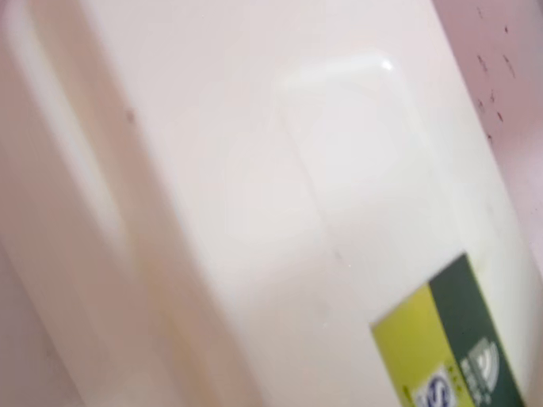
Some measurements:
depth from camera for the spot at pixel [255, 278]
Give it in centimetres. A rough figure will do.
8
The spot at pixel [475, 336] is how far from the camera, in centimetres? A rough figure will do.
10
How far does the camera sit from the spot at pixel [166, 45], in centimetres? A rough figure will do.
8
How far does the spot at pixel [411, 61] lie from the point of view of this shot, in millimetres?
111
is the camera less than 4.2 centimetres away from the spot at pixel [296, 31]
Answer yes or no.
no
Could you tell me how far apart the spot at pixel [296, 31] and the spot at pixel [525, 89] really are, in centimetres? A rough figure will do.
23
